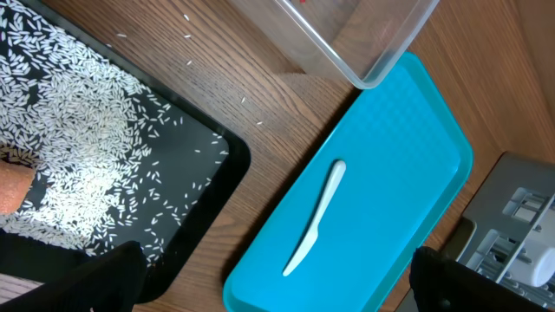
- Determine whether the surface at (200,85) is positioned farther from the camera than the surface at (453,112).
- Nope.
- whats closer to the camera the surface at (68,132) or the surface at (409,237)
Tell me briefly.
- It's the surface at (68,132).
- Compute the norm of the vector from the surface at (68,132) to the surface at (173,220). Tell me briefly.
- Looks like 0.126 m.
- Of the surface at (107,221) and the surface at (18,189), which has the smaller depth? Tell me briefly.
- The surface at (18,189) is closer to the camera.
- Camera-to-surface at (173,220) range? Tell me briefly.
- About 0.297 m.
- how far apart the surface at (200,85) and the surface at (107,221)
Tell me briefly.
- I get 0.159 m.
